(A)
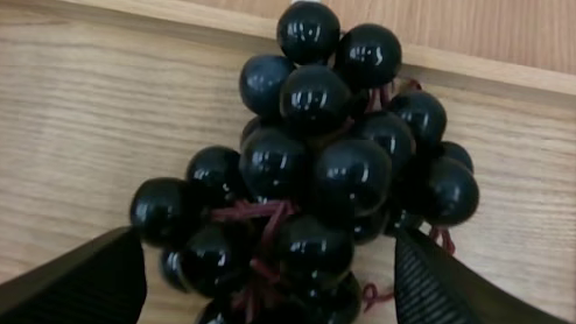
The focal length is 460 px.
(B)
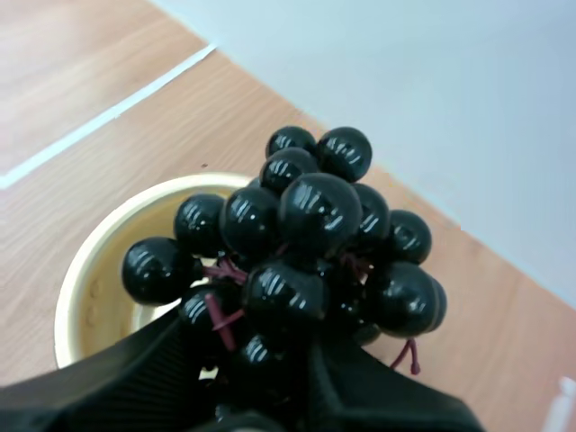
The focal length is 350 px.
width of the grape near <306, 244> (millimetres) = 23
